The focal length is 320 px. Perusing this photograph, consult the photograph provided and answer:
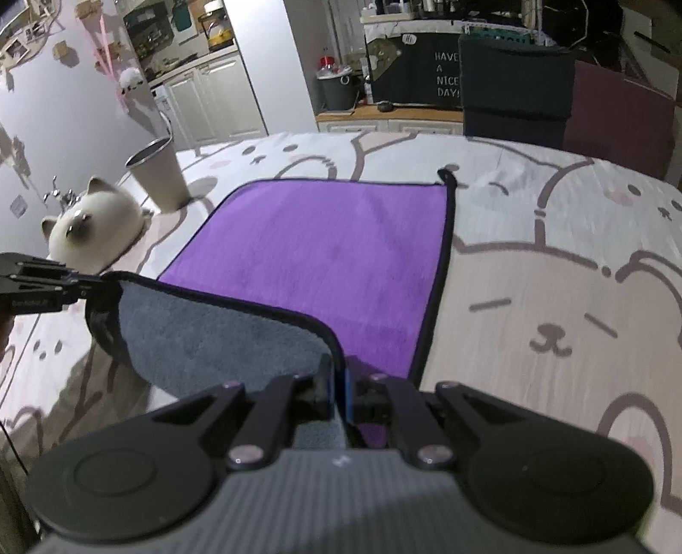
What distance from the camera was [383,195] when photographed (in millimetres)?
343

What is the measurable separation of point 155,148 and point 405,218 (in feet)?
1.32

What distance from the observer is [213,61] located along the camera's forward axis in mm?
1832

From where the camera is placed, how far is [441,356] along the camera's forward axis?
0.21 metres

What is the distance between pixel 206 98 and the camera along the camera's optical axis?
2.12 meters

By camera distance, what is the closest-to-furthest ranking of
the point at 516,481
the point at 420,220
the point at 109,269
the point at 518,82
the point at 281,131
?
1. the point at 516,481
2. the point at 420,220
3. the point at 109,269
4. the point at 518,82
5. the point at 281,131

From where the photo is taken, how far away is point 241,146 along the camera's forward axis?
0.55 m

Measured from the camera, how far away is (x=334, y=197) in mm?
358

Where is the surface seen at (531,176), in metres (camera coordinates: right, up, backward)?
(0.236, 0.128, -0.331)

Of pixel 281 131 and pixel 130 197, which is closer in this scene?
pixel 130 197

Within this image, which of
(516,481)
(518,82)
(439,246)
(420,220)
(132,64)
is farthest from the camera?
(132,64)

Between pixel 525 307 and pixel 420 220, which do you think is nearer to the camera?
pixel 525 307

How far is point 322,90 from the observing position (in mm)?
1954

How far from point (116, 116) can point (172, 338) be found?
3.721 feet

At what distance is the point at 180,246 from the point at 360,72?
208.6 cm

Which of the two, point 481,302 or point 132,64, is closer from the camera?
point 481,302

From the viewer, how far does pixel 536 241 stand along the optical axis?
0.26 meters

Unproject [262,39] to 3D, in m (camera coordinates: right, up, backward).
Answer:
(-0.508, 1.567, -1.613)

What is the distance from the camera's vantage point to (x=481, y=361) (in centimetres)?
20.2

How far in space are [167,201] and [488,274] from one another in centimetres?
44.1

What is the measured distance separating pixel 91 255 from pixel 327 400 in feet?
1.50

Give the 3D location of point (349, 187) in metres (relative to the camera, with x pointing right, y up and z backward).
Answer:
(0.010, 0.106, -0.367)

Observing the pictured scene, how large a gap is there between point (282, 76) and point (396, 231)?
2055 mm
